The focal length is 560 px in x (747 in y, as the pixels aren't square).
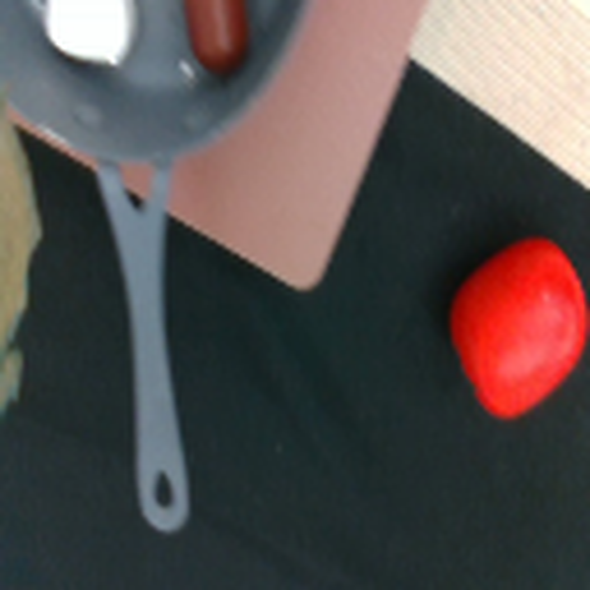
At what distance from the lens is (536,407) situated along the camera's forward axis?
1.029 feet

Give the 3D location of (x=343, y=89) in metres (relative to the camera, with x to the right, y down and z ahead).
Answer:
(0.019, -0.061, 0.219)

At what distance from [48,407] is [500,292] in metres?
0.231

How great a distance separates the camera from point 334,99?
0.722 ft

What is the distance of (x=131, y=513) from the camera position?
326 millimetres

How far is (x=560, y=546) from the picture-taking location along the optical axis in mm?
350

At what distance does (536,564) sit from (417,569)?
0.076 metres

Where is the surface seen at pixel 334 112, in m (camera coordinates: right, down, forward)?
(0.016, -0.056, 0.222)

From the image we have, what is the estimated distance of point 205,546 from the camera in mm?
337

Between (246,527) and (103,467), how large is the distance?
8.6 centimetres

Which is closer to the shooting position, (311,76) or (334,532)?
(311,76)

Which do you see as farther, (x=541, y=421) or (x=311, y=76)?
(x=541, y=421)

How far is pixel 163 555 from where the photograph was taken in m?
0.338

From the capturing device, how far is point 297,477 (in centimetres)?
32.2

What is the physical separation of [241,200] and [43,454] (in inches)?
6.54

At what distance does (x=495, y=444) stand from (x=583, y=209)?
10.8 centimetres

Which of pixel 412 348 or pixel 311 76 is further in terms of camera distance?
pixel 412 348

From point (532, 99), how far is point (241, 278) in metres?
0.149

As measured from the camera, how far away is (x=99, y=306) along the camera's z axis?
0.921 ft

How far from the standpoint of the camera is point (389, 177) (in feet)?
0.872

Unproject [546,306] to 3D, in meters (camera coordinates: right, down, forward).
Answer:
(0.110, 0.002, 0.246)
